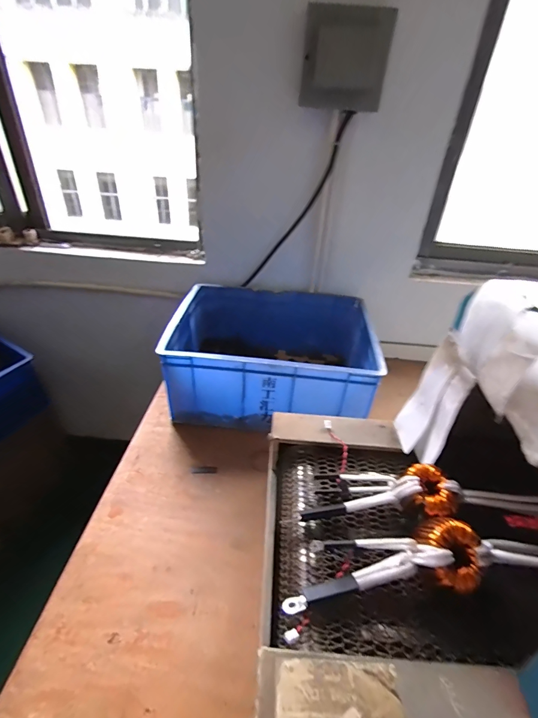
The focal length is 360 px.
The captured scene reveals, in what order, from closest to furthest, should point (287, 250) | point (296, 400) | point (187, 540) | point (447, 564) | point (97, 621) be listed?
point (447, 564), point (97, 621), point (187, 540), point (296, 400), point (287, 250)

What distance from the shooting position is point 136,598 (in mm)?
623

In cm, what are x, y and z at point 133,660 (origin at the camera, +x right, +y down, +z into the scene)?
(-20.8, 46.3, 55.4)

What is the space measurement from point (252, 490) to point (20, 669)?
459 mm

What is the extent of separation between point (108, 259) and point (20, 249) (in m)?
0.280

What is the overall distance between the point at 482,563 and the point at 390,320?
0.867m

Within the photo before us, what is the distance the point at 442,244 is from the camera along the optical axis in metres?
1.132

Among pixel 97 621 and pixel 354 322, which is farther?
pixel 354 322

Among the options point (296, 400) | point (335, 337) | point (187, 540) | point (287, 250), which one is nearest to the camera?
point (187, 540)

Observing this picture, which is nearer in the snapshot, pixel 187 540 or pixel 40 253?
pixel 187 540

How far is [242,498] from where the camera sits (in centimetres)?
78.8

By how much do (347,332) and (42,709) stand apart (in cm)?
105.8

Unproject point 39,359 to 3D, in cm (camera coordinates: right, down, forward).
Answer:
(-100.2, 0.1, 157.7)

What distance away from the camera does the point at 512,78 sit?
937mm

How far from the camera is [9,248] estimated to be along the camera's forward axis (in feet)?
3.669

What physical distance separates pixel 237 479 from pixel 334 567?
368 millimetres

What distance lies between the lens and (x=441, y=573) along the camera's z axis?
434mm

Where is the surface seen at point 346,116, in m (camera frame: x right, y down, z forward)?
(0.190, -0.594, 0.884)

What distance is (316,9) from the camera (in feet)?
2.392

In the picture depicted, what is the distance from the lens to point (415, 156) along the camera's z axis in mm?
967

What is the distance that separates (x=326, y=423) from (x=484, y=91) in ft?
3.214

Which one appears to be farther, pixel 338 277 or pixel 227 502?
pixel 338 277

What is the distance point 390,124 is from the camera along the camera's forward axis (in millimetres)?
914
